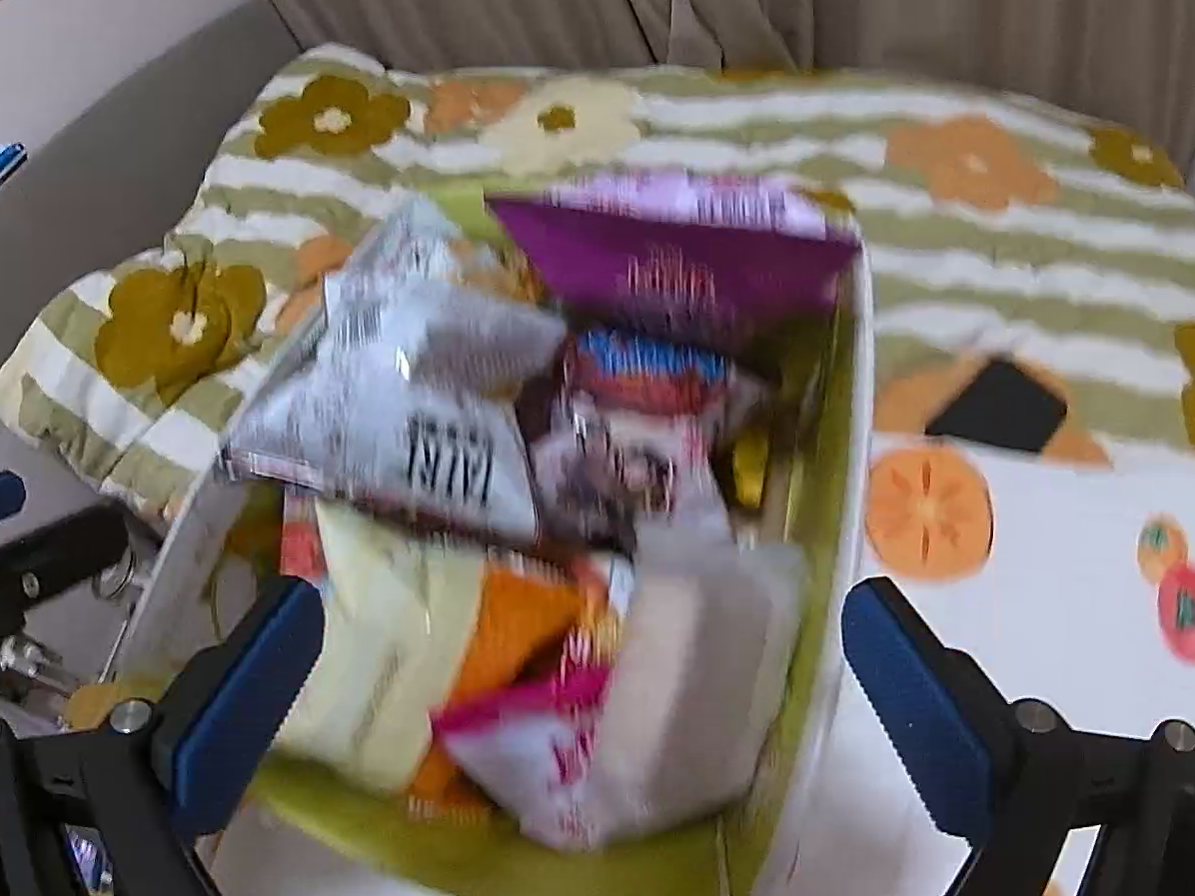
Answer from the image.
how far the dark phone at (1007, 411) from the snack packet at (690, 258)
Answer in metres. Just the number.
0.488
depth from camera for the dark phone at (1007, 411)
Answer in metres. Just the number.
0.509
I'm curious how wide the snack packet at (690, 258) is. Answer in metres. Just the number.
0.067
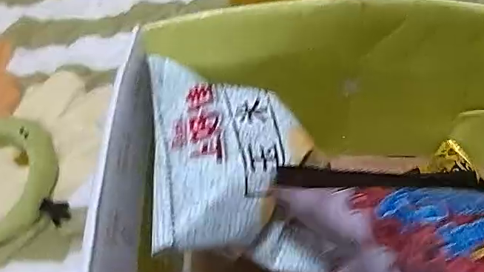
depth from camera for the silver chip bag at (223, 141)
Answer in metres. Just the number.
0.183
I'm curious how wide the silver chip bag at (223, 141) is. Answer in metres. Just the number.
0.065
